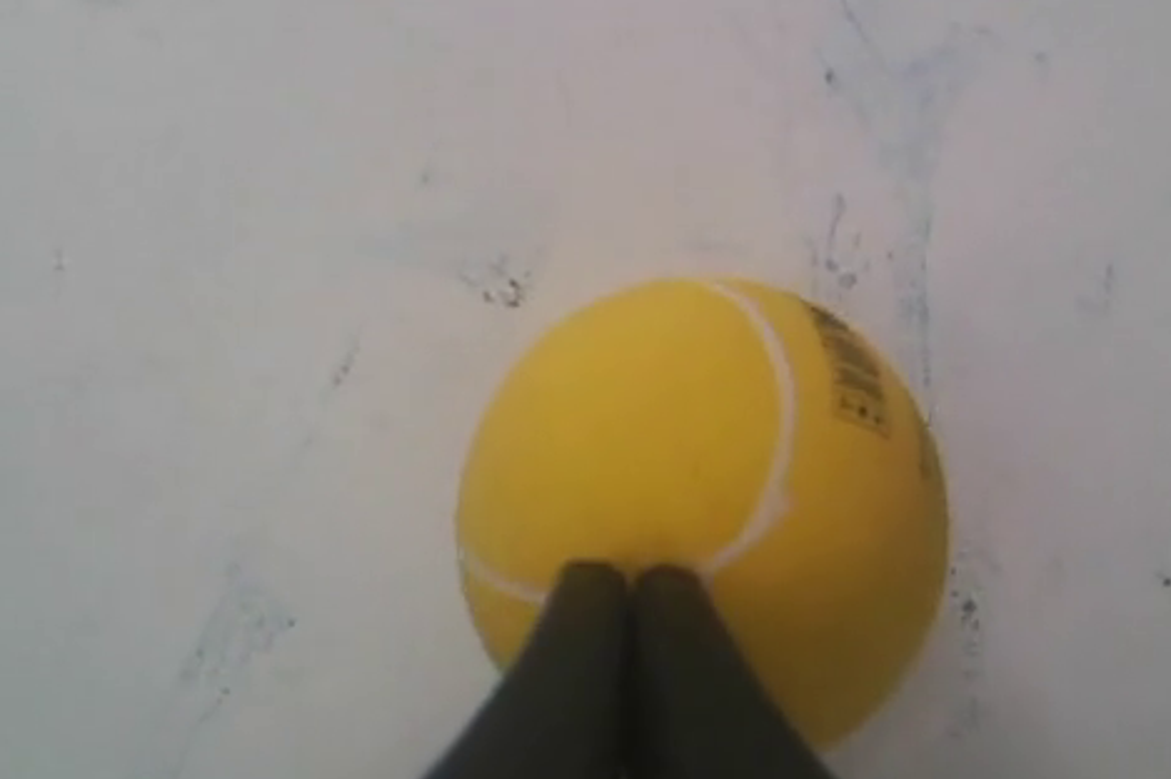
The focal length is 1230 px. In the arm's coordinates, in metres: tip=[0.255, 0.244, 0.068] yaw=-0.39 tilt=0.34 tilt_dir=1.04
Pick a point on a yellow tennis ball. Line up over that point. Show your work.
Yellow tennis ball: at (697, 463)
Where the gripper would land: (601, 550)
Offset right in the picture ≈ 0.009 m
Offset up in the picture ≈ 0.018 m
Picture right, in the arm's axes = (cos(yaw), sin(yaw)) = (cos(-0.39), sin(-0.39)) = (0.925, -0.380)
Picture up, in the arm's axes = (-sin(yaw), cos(yaw)) = (0.380, 0.925)
Move = offset right * picture right + offset up * picture up = 0.009 * (0.925, -0.380) + 0.018 * (0.380, 0.925) = (0.015, 0.013) m
Goal = tip + move = (0.255, 0.244) + (0.015, 0.013) = (0.270, 0.257) m
Distance to move = sqrt(0.015^2 + 0.013^2) = 0.01985 m
Lined up already (within 0.02 m)? 0.01985 < 0.02, so yes
